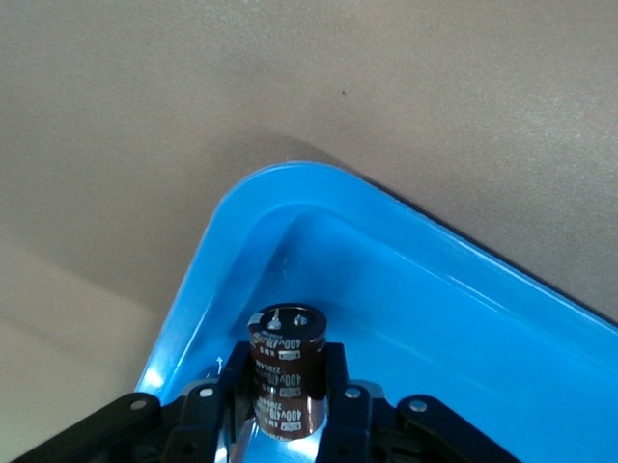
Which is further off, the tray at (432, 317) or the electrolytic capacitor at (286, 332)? The tray.
